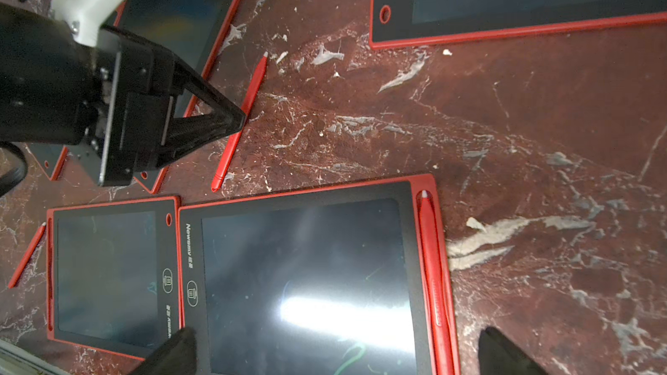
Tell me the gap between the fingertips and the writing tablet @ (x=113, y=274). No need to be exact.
12 in
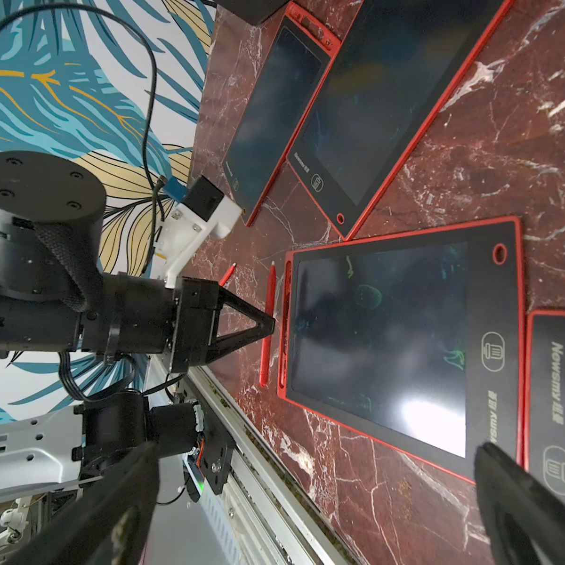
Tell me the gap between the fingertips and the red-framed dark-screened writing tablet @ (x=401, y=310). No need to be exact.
6 in
